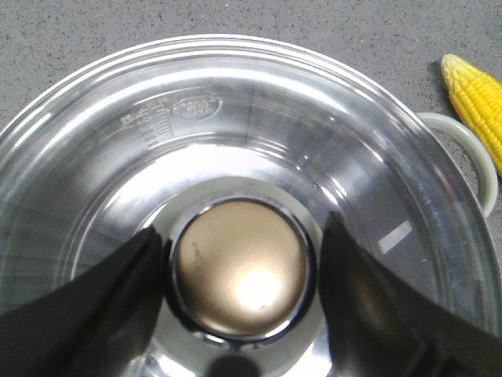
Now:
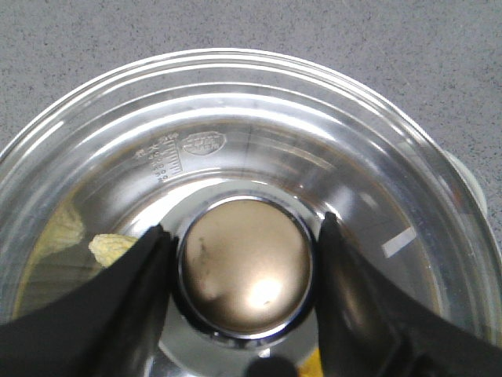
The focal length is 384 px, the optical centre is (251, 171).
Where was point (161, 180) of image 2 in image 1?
[151, 145]
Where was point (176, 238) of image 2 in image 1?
[169, 241]
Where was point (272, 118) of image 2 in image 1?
[273, 85]
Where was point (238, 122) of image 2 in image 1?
[235, 88]
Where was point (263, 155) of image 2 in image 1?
[262, 123]
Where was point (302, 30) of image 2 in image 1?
out of view
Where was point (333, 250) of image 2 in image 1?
on the gripper
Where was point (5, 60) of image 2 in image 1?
out of view
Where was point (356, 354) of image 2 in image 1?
on the gripper
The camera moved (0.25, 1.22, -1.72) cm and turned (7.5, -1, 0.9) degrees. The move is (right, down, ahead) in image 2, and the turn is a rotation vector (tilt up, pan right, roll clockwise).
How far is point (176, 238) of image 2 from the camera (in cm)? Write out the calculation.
Same point in image 1: (169, 241)
Lens distortion: small
Corrected for the turn = (169, 241) rotated by (-7.5, 1, -0.9) degrees = (175, 295)
Disparity in y = 295 - 238 = 57 px
Pixels from centre = 295 - 171 = 124 px
Depth = (focal length × move down - pixels from centre × move ahead) / disparity = (384 × 1.22 - 124 × (-1.72)) / 57 = (468.48 - (-213.28)) / 57 = 681.76 / 57 = 12.0 cm
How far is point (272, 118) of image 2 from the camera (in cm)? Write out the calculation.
Same point in image 1: (273, 85)
Lens distortion: small
Corrected for the turn = (273, 85) rotated by (-7.5, 1, -0.9) degrees = (278, 136)
Disparity in y = 136 - 118 = 18 px
Pixels from centre = 136 - 171 = -35 px
Depth = (focal length × move down - pixels from centre × move ahead) / disparity = (384 × 1.22 - (-35) × (-1.72)) / 18 = (468.48 - 60.2) / 18 = 408.28 / 18 = 22.7 cm
